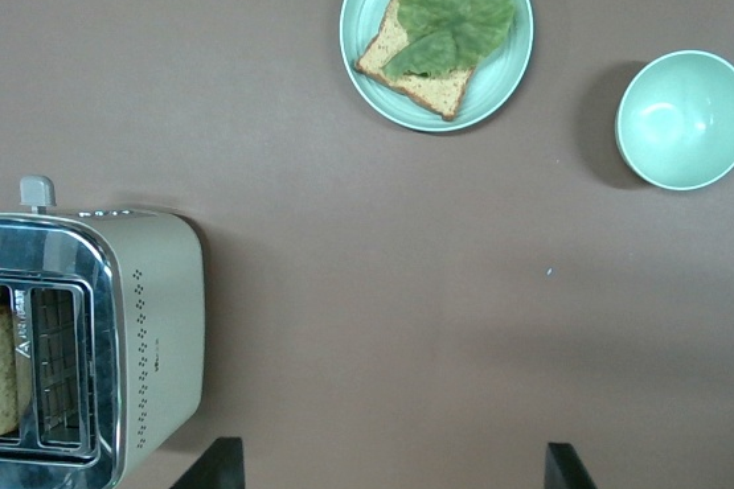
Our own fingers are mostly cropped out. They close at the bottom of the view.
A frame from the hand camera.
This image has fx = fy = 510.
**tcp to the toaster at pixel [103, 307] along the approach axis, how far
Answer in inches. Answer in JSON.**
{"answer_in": 10}

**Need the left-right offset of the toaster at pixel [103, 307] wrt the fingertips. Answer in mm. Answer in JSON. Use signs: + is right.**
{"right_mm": -256}

